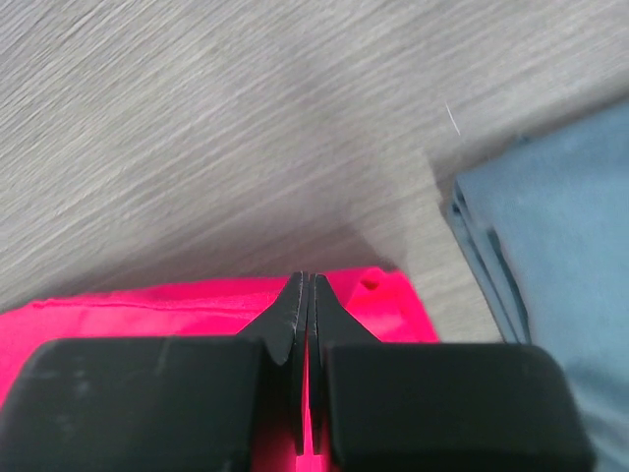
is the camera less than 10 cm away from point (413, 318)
no
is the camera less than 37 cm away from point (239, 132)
yes
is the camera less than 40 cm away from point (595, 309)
yes
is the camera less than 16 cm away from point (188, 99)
no
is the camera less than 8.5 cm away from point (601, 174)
no
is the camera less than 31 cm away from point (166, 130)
yes
